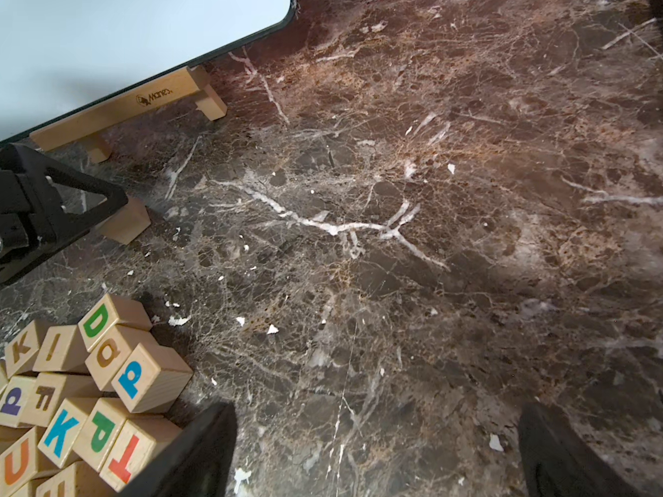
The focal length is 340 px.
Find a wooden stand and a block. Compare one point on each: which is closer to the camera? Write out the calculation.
Wooden stand: at (187, 82), depth ≈ 29.7 cm
Block: at (155, 374), depth ≈ 21.1 cm
Compare the depths: 21.1 < 29.7
Closer: block
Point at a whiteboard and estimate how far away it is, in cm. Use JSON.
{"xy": [61, 10], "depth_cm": 28.2}
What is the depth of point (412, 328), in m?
0.204
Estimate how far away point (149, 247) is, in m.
0.303
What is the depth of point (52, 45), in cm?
29.9
